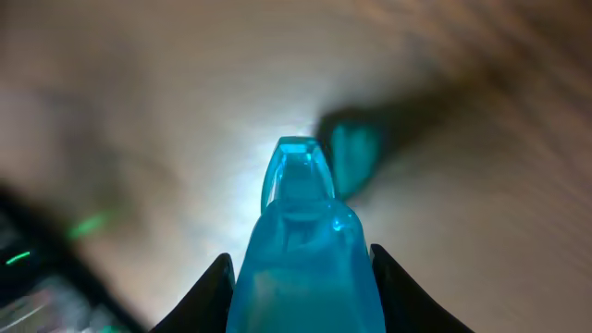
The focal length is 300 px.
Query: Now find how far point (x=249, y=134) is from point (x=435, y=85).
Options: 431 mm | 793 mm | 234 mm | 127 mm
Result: 127 mm
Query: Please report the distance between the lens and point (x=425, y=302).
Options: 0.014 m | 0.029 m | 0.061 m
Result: 0.061 m
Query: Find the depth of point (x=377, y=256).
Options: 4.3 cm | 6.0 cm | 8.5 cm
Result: 8.5 cm
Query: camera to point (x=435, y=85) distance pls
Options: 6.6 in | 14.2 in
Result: 6.6 in
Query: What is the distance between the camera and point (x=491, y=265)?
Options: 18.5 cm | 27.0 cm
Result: 18.5 cm
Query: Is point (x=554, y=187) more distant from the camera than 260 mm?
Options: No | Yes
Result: No
